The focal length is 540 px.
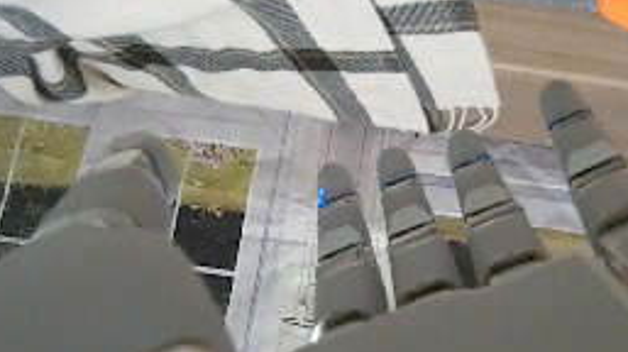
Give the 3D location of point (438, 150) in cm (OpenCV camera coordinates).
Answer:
(13.6, -2.6, 57.1)

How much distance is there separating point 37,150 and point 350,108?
1.169ft

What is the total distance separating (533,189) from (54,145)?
0.52 metres

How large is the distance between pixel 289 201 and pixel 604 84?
12.64 inches

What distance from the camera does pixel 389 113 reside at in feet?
1.75

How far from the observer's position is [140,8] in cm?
37.3

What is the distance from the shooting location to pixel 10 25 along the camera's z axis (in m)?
0.42

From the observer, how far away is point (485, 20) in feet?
1.11

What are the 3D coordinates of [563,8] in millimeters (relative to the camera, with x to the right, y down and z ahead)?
(147, -91, 306)

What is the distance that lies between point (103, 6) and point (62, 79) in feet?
0.56

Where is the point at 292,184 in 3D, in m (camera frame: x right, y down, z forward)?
(-0.021, 0.008, 0.583)

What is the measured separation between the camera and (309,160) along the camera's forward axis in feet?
1.92

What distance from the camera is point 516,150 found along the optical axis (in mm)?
558

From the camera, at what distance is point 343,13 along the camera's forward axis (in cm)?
36.0

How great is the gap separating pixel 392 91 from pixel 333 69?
5.8 cm

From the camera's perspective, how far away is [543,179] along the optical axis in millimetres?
548

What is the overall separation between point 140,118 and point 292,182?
18.7 cm

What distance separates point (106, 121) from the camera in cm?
63.2
